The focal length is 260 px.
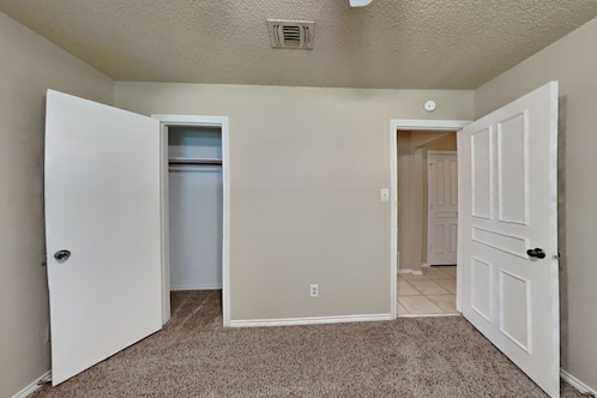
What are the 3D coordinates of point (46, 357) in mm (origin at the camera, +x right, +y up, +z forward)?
(-1644, -1036, 1758)

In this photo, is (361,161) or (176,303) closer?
(361,161)

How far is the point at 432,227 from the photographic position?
4.22m

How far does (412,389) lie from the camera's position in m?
1.58

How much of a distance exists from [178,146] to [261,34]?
2.11 metres

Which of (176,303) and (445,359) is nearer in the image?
(445,359)

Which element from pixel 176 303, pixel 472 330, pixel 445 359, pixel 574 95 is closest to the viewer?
pixel 574 95

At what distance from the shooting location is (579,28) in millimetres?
1443

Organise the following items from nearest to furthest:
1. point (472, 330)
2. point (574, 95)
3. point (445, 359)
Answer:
point (574, 95), point (445, 359), point (472, 330)

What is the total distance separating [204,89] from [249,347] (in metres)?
2.22

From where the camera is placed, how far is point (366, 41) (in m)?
1.61

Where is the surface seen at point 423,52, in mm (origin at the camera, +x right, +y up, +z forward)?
(876, 1023, 1723)

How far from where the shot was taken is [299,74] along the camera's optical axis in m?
2.11

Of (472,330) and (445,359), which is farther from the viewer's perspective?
(472,330)

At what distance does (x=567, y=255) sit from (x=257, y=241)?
2257 millimetres

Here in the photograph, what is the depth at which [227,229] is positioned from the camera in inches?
92.9

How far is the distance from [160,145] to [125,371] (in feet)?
5.59

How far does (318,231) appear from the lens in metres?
2.40

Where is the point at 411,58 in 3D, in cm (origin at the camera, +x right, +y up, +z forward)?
(83, 102, 180)

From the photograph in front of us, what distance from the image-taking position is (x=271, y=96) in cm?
234

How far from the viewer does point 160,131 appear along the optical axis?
2.27 meters

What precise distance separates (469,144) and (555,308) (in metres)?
1.40

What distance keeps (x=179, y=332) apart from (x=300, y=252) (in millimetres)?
1237
